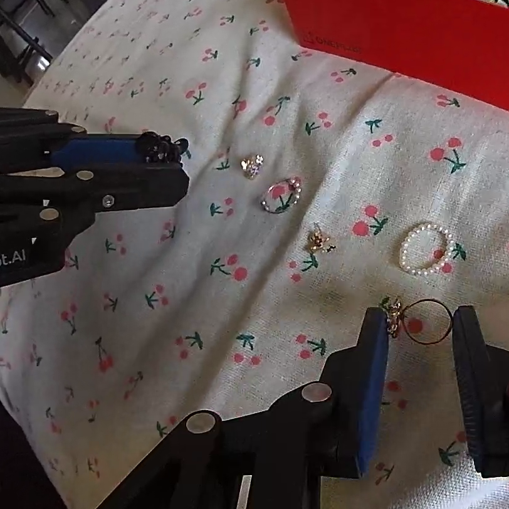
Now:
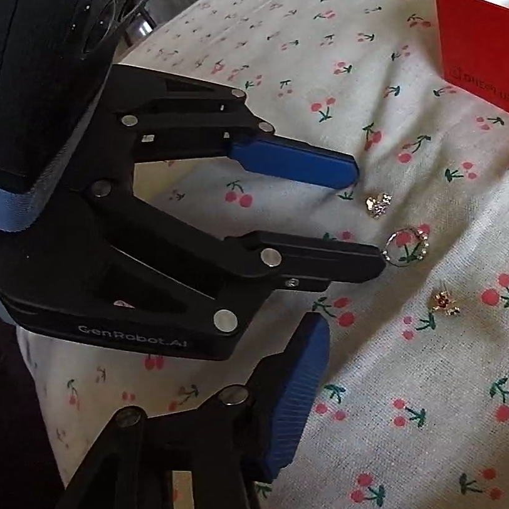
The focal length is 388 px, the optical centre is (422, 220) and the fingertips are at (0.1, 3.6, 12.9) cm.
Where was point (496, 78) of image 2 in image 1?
[342, 34]
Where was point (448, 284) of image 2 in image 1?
[321, 225]
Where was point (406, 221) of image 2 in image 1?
[280, 176]
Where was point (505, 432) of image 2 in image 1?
[398, 346]
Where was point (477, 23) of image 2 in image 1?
out of view
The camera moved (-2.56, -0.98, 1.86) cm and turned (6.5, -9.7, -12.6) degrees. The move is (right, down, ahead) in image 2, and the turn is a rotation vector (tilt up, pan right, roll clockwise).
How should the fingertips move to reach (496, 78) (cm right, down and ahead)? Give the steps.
Match in image 1: (342, 34)
Lens distortion: too large to triangulate
Depth ≈ 17.1 cm
Right of the camera ≈ 3.5 cm
Down from the camera ≈ -6.7 cm
Offset = (right, down, depth) − fingertips = (3.5, -6.7, 17.1) − (0.1, 3.6, 12.9) = (3.4, -10.3, 4.2) cm
Between the fingers? no
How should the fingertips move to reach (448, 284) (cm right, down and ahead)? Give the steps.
Match in image 1: (321, 225)
Lens distortion: small
Corrected for the turn = (321, 225) rotated by (-6.5, 9.7, 12.6) degrees = (385, 254)
Parallax in x = 385 − 448 = -63 px
Pixels from centre = 385 − 422 = -37 px
Depth = (focal length × move right − pixels from centre × move ahead) / parallax = (388 × (-2.56) − (-37) × 1.86) / (-63) = (-993.28 − (-68.82)) / (-63) = -924.46 / (-63) = 14.7 cm
Right of the camera = (x − centre x) × depth / focal length = (448 − 422) × 14.7 / 388 = 1.0 cm
Down from the camera = (y − centre y) × depth / focal length = (284 − 220) × 14.7 / 388 = 2.4 cm
Offset = (right, down, depth) − fingertips = (1.0, 2.4, 14.7) − (0.1, 3.6, 12.9) = (0.9, -1.2, 1.8) cm
Between the fingers? no
